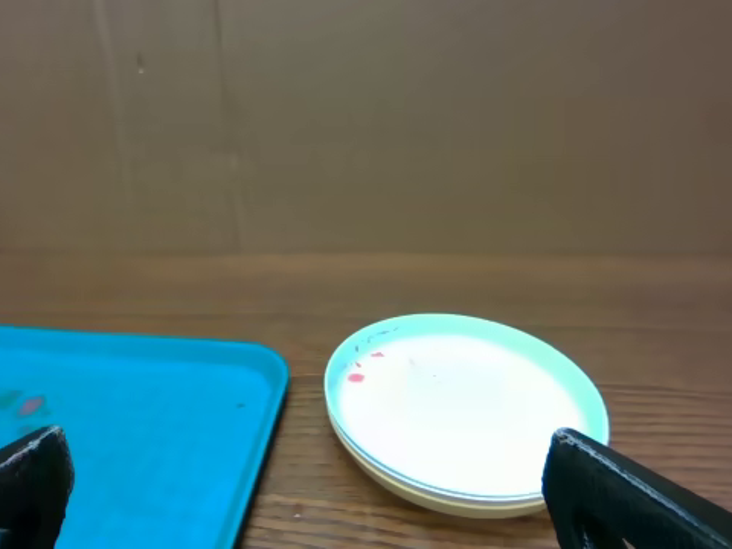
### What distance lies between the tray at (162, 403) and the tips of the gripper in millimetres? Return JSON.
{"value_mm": 319}

